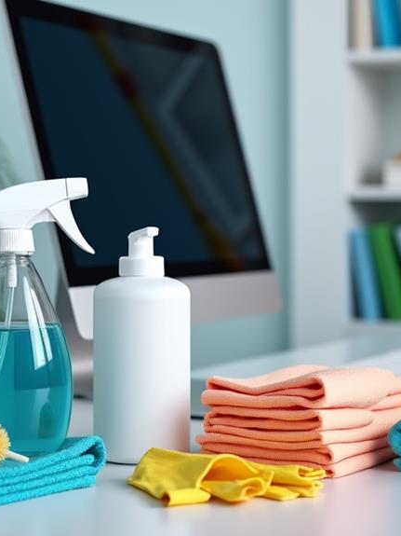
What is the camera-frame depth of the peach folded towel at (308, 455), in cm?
86.0
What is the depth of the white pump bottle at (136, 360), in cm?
85.4
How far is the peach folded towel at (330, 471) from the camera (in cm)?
86.6
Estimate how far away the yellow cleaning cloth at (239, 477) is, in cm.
78.0
